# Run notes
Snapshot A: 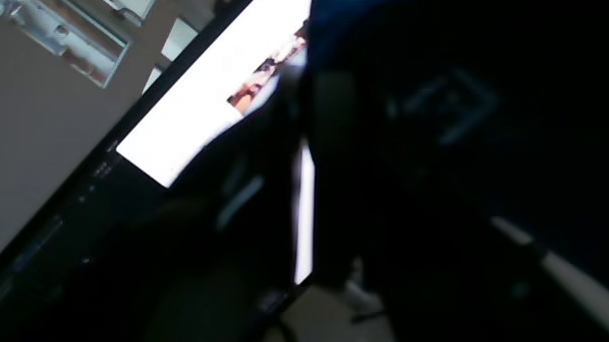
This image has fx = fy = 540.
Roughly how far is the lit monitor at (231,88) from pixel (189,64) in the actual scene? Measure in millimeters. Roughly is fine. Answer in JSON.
{"answer_mm": 58}

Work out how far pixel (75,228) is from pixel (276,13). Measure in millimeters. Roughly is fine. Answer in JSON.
{"answer_mm": 367}

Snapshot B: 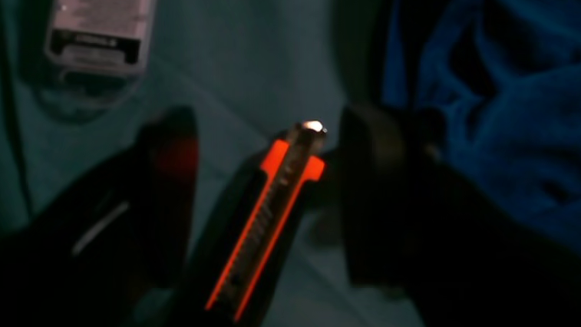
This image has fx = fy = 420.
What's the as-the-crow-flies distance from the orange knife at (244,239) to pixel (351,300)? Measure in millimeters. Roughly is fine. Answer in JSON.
{"answer_mm": 69}

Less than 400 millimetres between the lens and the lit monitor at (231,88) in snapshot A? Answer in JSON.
{"answer": false}

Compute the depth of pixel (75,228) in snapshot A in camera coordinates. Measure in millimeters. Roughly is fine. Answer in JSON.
{"answer_mm": 696}

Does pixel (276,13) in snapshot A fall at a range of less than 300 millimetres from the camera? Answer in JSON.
{"answer": false}

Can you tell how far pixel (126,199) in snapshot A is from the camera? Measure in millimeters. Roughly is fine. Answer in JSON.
{"answer_mm": 699}

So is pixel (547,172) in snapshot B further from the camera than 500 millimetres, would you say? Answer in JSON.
{"answer": false}

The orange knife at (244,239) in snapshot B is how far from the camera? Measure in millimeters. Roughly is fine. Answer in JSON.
{"answer_mm": 202}

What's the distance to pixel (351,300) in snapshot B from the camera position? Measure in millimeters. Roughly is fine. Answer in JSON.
{"answer_mm": 222}

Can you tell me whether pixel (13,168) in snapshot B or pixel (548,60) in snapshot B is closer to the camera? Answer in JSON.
{"answer": "pixel (13,168) in snapshot B"}

